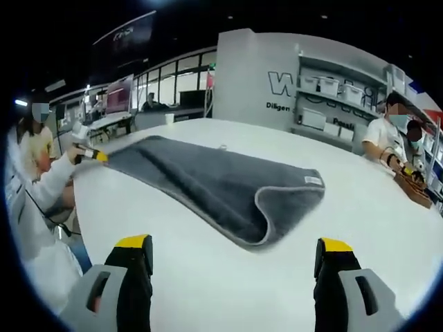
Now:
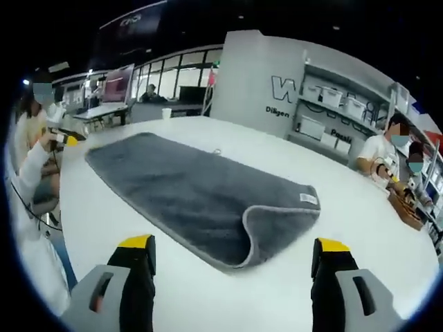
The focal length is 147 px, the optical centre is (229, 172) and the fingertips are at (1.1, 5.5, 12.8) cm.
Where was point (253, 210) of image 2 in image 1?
[263, 191]
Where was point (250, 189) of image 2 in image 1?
[258, 175]
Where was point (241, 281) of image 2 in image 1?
[262, 258]
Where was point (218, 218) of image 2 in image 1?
[230, 202]
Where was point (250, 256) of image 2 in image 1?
[268, 233]
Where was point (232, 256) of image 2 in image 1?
[252, 235]
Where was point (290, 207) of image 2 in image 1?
[296, 186]
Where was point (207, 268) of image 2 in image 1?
[227, 247]
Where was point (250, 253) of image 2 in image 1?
[268, 230]
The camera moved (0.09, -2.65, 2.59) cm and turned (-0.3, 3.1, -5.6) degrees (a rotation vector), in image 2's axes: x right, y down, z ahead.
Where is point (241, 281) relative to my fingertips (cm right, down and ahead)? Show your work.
Match in image 1: (262, 258)
Lens distortion: too large to triangulate
Depth ≈ 15.6 cm
Right of the camera ≈ 1.6 cm
Down from the camera ≈ 14.6 cm
From the fingertips = (right, down, depth) − fingertips = (1.6, 14.6, 15.6) − (1.1, 5.5, 12.8) = (0.5, 9.1, 2.8) cm
Between the fingers? no
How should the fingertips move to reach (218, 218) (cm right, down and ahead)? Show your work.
Match in image 1: (230, 202)
Lens distortion: too large to triangulate
Depth ≈ 24.6 cm
Right of the camera ≈ -1.9 cm
Down from the camera ≈ 8.2 cm
From the fingertips = (right, down, depth) − fingertips = (-1.9, 8.2, 24.6) − (1.1, 5.5, 12.8) = (-3.0, 2.7, 11.8) cm
Between the fingers? no
